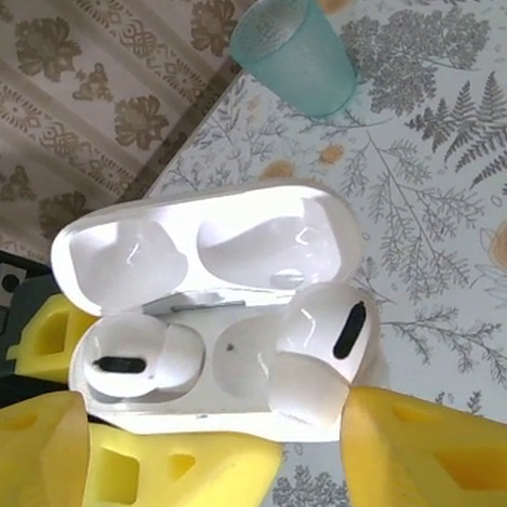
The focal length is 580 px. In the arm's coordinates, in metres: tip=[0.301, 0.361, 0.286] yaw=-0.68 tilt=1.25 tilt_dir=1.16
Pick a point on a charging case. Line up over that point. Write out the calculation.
Charging case: pixel (174, 398)
Spot straight below the gripper: (245, 431)
Gap right in the picture ≈ -0.011 m
Gap up in the picture ≈ 0.007 m
Picture right, in the arm's axes = (cos(yaw), sin(yaw)) = (cos(-0.68), sin(-0.68)) = (0.778, -0.629)
Picture up, in the arm's axes = (-sin(yaw), cos(yaw)) = (0.629, 0.778)
Move = gap right × picture right + gap up × picture up = -0.011 × (0.778, -0.629) + 0.007 × (0.629, 0.778) = (-0.004, 0.012) m
Goal = tip + move = (0.301, 0.361) + (-0.004, 0.012) = (0.297, 0.373) m
Distance to move = √((-0.004)² + 0.012²) = 0.013 m
Lined up to begin with (within 0.02 m)? 0.013 < 0.02, so yes
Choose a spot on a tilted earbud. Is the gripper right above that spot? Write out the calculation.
Tilted earbud: pixel (315, 353)
Spot straight below the gripper: (245, 431)
Gap right in the picture ≈ 0.015 m
Gap up in the picture ≈ 0.008 m
Picture right, in the arm's axes = (cos(yaw), sin(yaw)) = (cos(-0.68), sin(-0.68)) = (0.778, -0.629)
Picture up, in the arm's axes = (-sin(yaw), cos(yaw)) = (0.629, 0.778)
Move = gap right × picture right + gap up × picture up = 0.015 × (0.778, -0.629) + 0.008 × (0.629, 0.778) = (0.017, -0.003) m
Goal = tip + move = (0.301, 0.361) + (0.017, -0.003) = (0.318, 0.358) m
Distance to move = √(0.017² + (-0.003)²) = 0.017 m
Lined up (within 0.02 m)? 0.017 < 0.02, so yes
